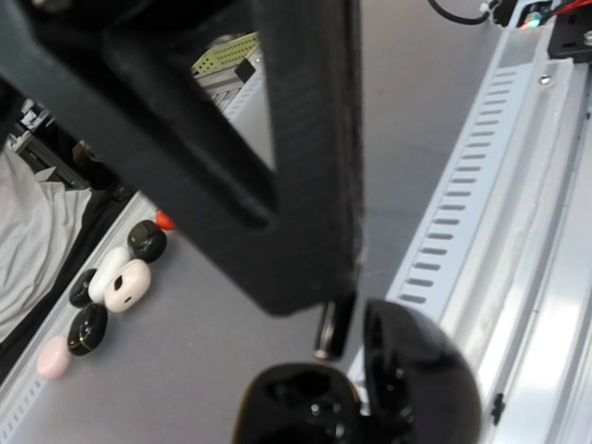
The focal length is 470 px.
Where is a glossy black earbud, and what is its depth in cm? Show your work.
Location: (146, 240)
Endpoints: (134, 254), (159, 228)
Size in the image = √((159 - 134)² + (254 - 228)²) = 36 px
Real size ≈ 3.7 cm
Depth = focal length × real size / size in the image = 470 × 3.7 / 36 = 48.3 cm
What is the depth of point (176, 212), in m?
0.07
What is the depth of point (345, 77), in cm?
6.7
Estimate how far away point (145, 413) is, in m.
0.33
